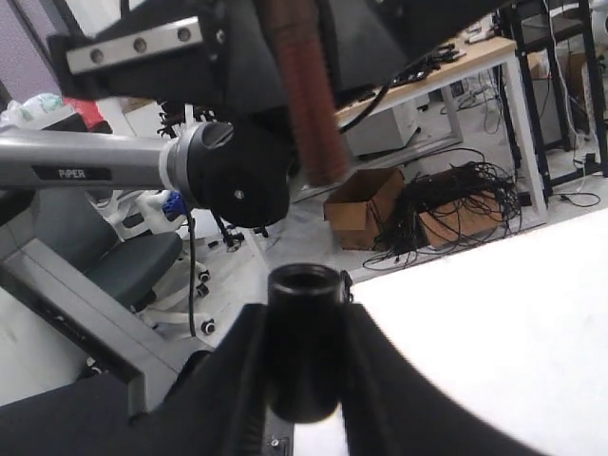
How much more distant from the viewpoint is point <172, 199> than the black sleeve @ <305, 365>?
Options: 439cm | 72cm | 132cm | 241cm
241cm
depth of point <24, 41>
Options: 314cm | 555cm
314cm
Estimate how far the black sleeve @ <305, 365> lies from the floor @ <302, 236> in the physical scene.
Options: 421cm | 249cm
249cm
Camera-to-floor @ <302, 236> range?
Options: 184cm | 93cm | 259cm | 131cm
259cm
